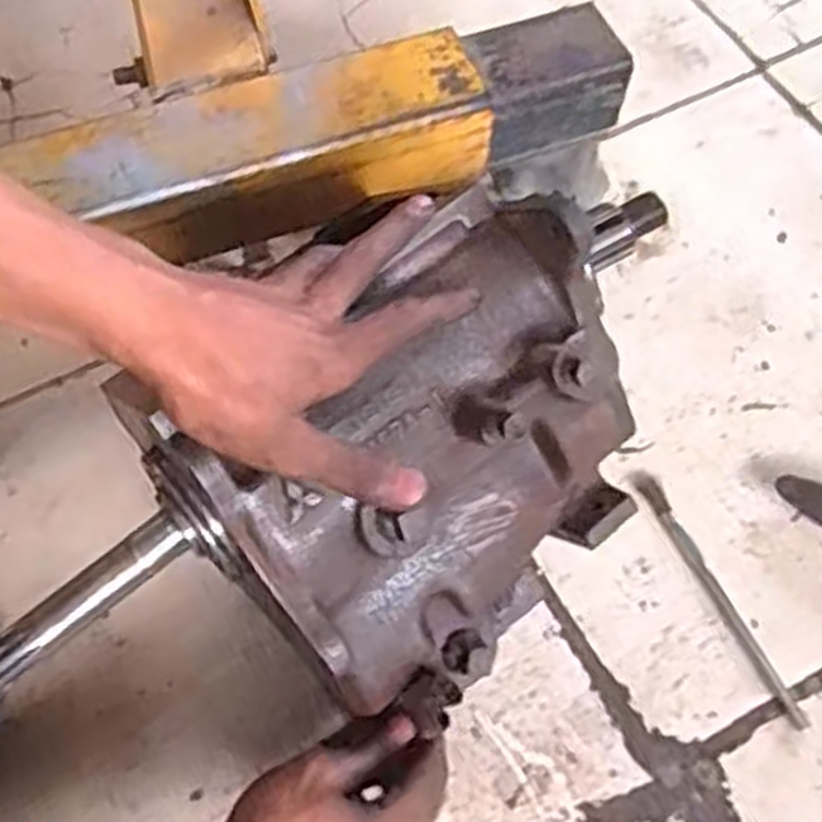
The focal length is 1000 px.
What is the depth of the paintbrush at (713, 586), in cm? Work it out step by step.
Edge pixels: (636, 470), (806, 726)
Real size across the line of sight ≈ 18.8 cm
Size in pixels = √((806 - 636)² + (726 - 470)²) = 307 px
Distance from the camera = focal length × real size / size in pixels = 1000 × 18.8 / 307 = 61.2 cm
